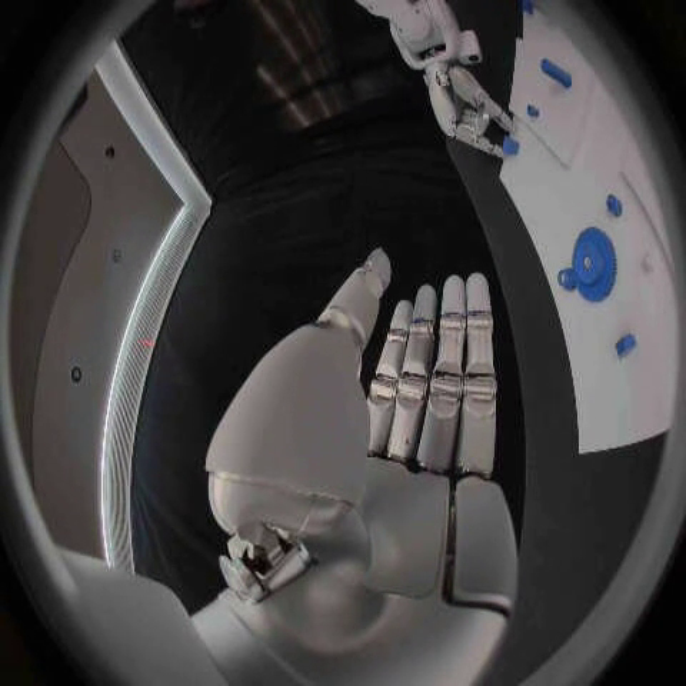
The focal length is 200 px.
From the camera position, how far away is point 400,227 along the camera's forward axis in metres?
0.779

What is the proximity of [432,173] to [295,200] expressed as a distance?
806 millimetres

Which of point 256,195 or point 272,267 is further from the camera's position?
point 256,195

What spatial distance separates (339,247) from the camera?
796 mm

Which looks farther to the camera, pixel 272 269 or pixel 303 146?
pixel 303 146

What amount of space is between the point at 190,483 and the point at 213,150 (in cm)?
171.4

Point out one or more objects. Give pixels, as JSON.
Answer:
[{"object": "blue gear", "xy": [592, 263]}]

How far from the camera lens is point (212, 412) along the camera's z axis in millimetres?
635

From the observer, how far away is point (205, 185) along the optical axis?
1.187 meters

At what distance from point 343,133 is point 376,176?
17.74 inches

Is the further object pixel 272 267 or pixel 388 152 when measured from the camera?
pixel 388 152

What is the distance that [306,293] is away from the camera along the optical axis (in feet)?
2.424

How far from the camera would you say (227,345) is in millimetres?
730

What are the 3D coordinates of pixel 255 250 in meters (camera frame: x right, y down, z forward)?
(-0.467, -0.384, 0.913)

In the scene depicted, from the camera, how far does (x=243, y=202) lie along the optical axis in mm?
1166

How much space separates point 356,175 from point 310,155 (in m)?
0.460

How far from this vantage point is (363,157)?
1062mm

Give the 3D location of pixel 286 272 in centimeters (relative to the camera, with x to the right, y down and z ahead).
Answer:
(-25.3, -24.6, 80.4)
